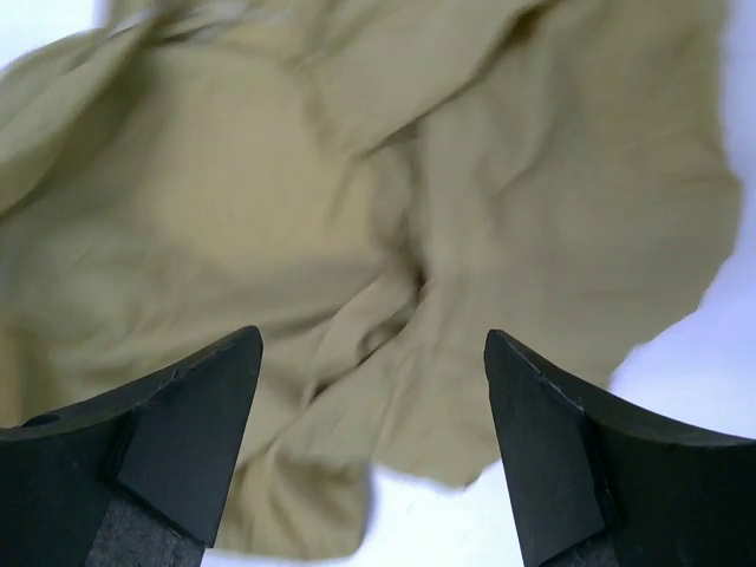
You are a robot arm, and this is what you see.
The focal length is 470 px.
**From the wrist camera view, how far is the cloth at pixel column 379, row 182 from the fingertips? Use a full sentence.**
From the fingertips, the distance to the cloth at pixel column 379, row 182 comes to 17.8 cm.

